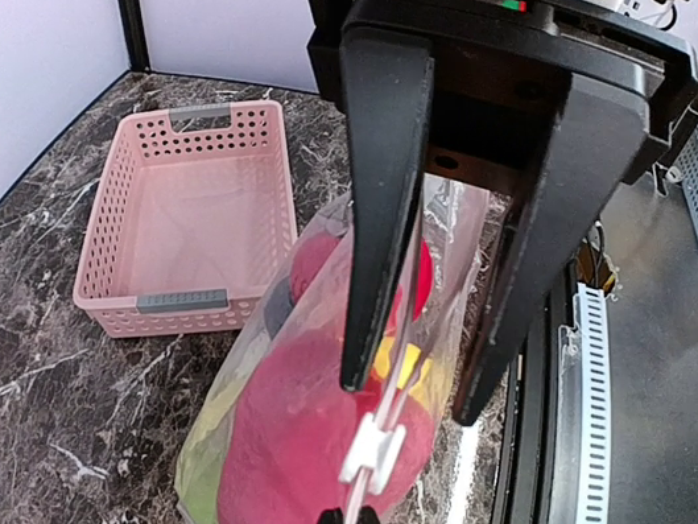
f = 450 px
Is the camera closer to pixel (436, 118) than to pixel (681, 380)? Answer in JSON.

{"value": true}

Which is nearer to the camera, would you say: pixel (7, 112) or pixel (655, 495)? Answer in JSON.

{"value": "pixel (655, 495)"}

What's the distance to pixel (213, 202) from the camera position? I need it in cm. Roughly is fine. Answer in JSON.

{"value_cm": 54}

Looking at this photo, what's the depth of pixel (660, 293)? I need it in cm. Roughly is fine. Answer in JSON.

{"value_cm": 52}

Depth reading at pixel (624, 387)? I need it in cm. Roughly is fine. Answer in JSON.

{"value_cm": 43}

